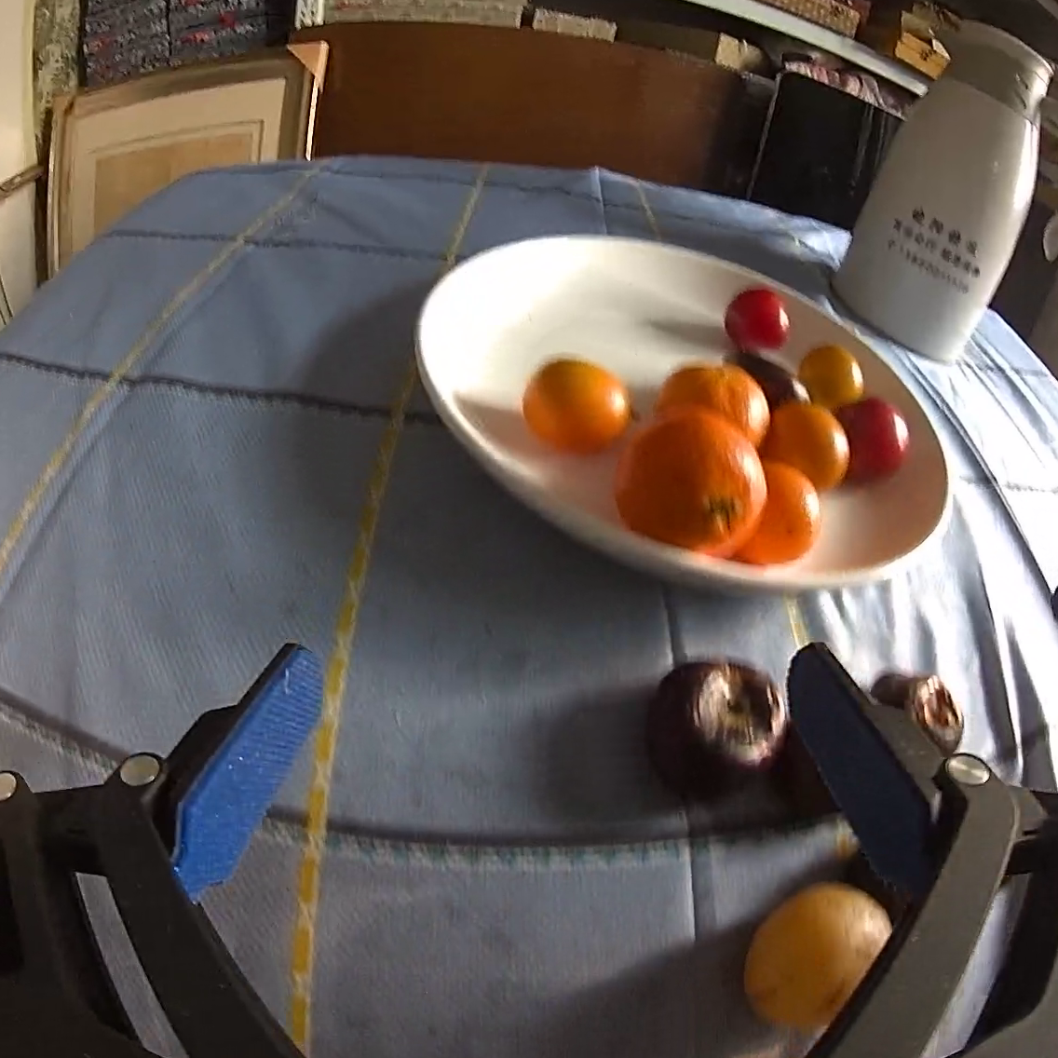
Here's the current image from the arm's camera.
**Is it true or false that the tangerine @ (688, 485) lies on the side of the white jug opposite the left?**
false

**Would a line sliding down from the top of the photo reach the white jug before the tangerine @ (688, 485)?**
yes

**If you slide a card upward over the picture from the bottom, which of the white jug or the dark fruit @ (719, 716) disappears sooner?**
the dark fruit

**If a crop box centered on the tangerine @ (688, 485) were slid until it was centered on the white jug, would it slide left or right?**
right

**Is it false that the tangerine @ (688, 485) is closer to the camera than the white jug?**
no

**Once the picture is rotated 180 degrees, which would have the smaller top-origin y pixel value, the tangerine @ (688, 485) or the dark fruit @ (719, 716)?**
the dark fruit

